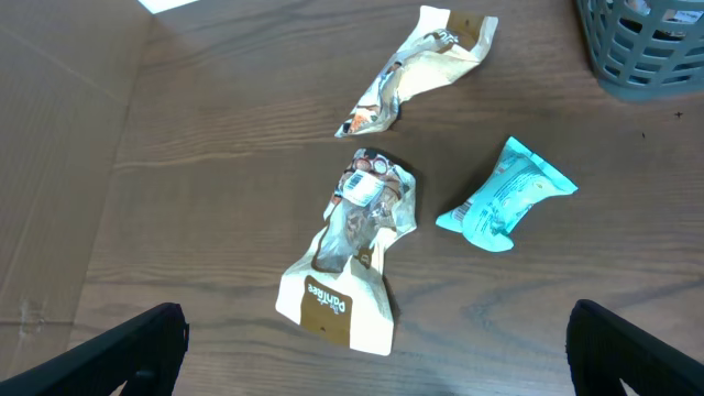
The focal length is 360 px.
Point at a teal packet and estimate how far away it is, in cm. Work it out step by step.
Pixel: (526, 180)
Opposite edges: (472, 242), (545, 160)
Size in the image = √((545 − 472)² + (242 − 160)²) = 110 px
Physical size ≈ 11.5 cm
Depth = focal length × physical size / size in the image = 360 × 11.5 / 110 = 37.6 cm
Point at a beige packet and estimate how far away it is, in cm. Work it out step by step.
Pixel: (333, 297)
Opposite edges: (330, 340), (369, 149)
Size in the image = √((369 − 330)² + (340 − 149)²) = 195 px
Physical size ≈ 22.3 cm
Depth = focal length × physical size / size in the image = 360 × 22.3 / 195 = 41.2 cm
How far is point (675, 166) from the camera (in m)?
0.35
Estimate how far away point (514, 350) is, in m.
0.34
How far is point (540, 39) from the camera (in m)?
0.43
